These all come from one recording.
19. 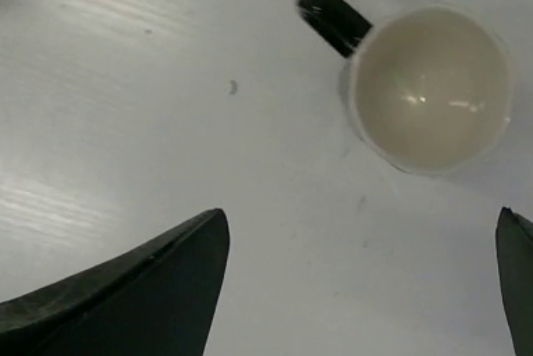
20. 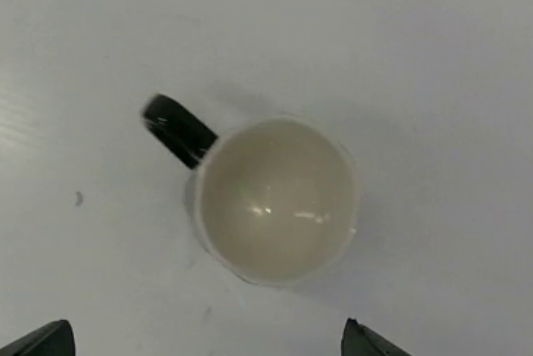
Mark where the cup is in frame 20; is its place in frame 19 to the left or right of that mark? right
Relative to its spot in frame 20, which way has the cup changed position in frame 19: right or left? right
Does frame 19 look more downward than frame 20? yes
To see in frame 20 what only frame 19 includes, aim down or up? down
